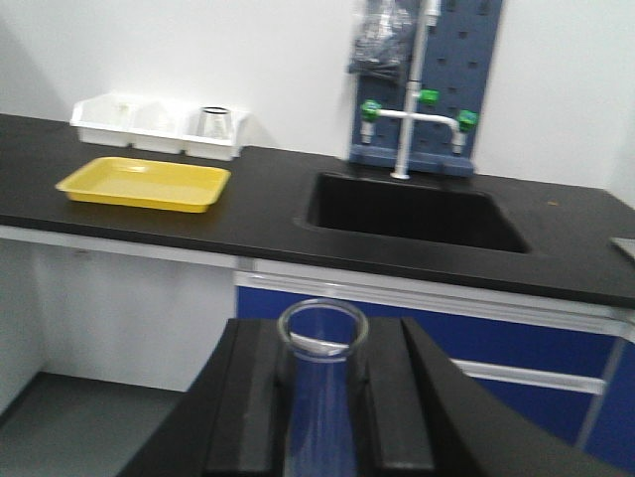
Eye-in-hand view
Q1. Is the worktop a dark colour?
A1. Yes, it is.

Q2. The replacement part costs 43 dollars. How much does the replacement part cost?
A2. 43 dollars

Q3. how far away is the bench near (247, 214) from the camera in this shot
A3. Around 3.6 feet.

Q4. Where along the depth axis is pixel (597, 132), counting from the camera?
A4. Around 5.1 feet.

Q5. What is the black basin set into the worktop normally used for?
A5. It is a sink, normally used for washing things and draining away water.

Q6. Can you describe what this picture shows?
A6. A lab-like room with a dark worktop holding a yellow tray, white containers and a black sink with green-handled taps, seen from behind a dark gripper.

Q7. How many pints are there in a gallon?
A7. Eight pints

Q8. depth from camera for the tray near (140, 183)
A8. Around 3.9 feet.

